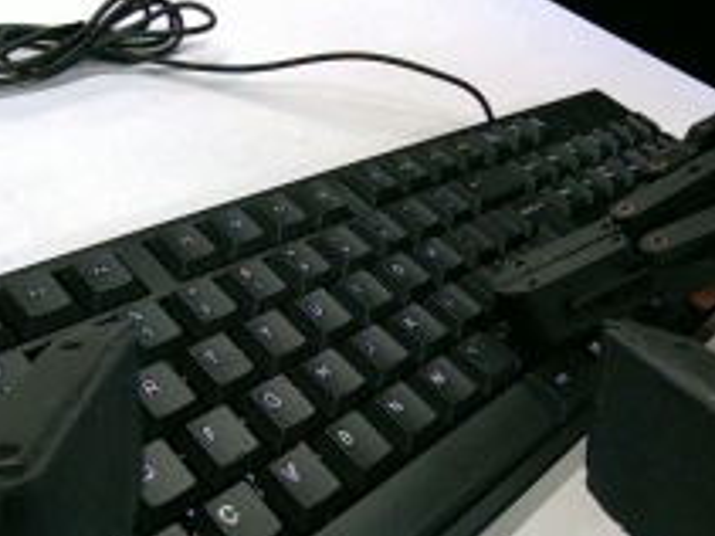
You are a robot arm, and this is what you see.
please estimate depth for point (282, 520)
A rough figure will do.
about 6 inches
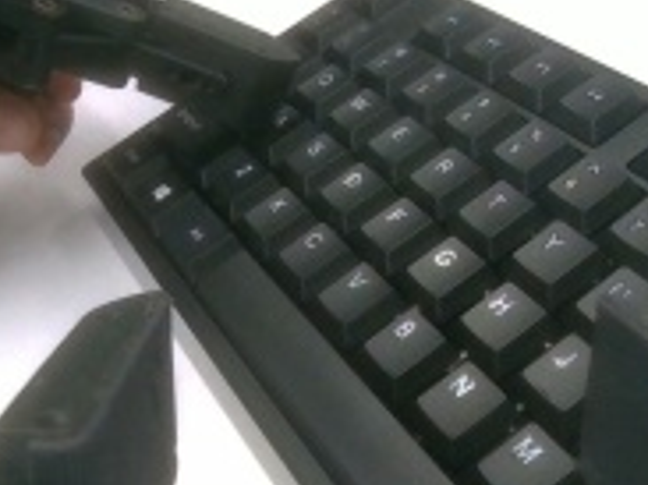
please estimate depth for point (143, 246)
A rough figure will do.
about 9 inches
